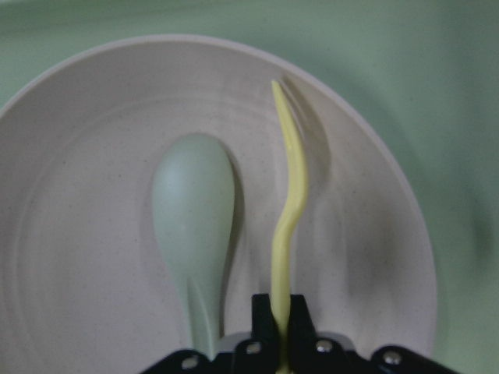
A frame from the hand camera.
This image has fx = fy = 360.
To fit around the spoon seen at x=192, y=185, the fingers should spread 0.030 m.
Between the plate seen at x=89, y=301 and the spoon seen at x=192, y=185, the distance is 0.078 m.
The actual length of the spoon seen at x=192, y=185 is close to 0.079 m.
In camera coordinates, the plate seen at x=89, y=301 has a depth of 0.170 m.
